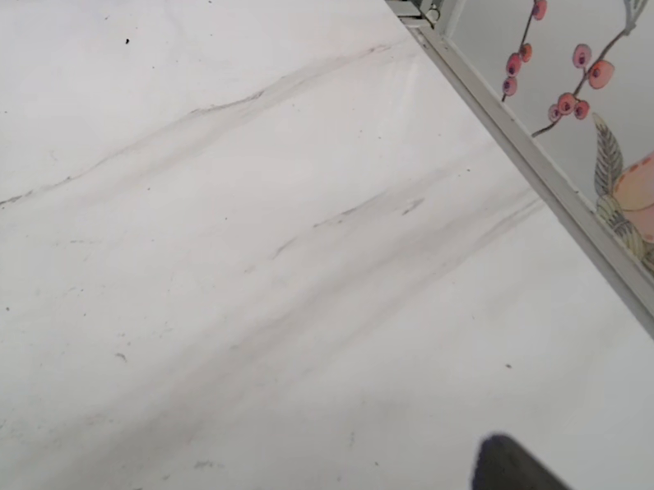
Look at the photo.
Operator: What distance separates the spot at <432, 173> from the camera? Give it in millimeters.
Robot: 332 millimeters
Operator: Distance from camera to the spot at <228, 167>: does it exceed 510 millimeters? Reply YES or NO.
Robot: NO
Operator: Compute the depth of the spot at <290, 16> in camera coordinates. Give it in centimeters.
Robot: 42.6 centimeters
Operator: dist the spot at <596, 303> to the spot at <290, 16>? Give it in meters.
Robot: 0.274 meters
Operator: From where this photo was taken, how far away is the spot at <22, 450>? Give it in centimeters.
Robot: 17.6 centimeters
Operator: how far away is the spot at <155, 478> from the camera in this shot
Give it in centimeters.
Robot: 18.5 centimeters
